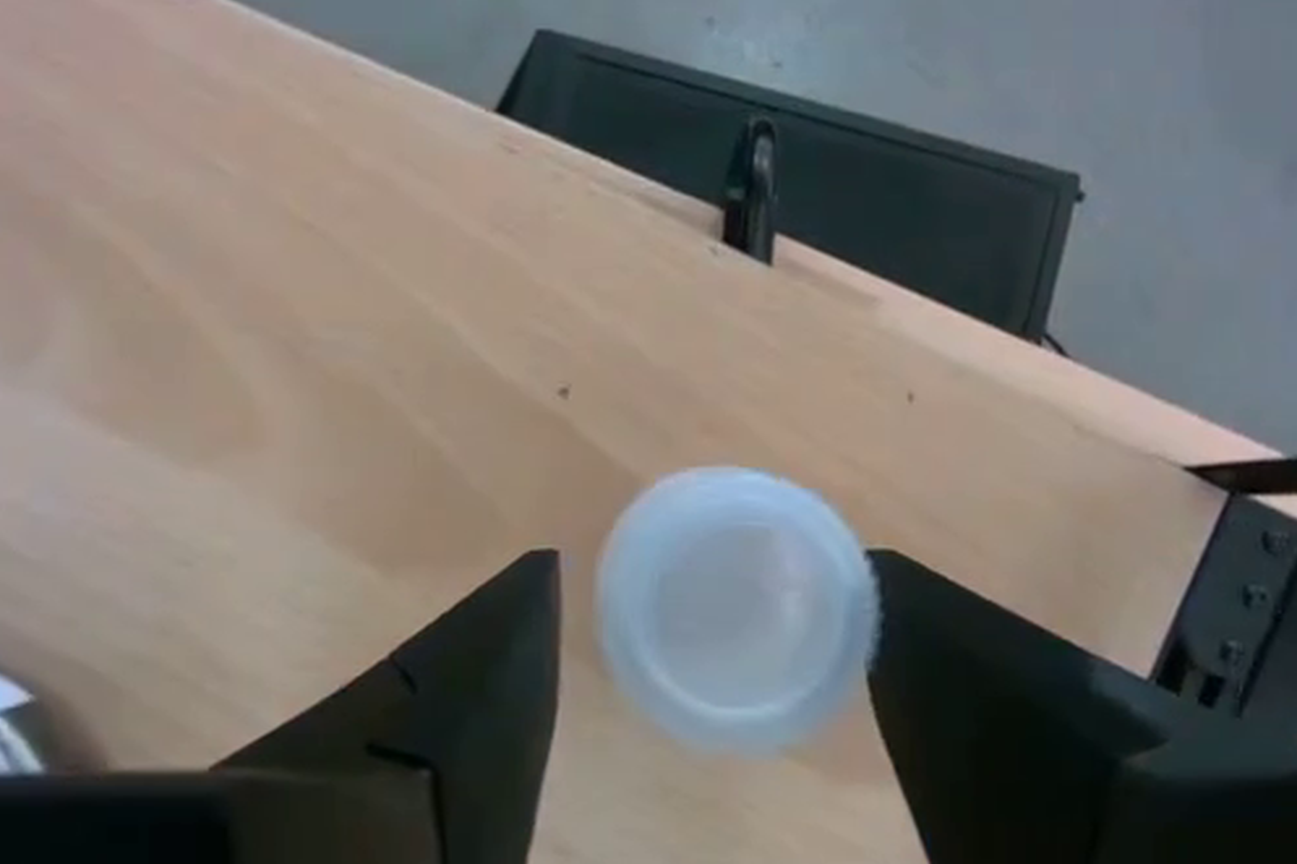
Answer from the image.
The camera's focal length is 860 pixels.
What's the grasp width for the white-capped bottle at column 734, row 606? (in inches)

1.3 inches.

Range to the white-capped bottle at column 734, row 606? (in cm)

9.5 centimeters.

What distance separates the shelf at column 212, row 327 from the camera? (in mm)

151 millimeters.

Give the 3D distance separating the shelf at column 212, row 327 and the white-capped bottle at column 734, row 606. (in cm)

11.1 centimeters.

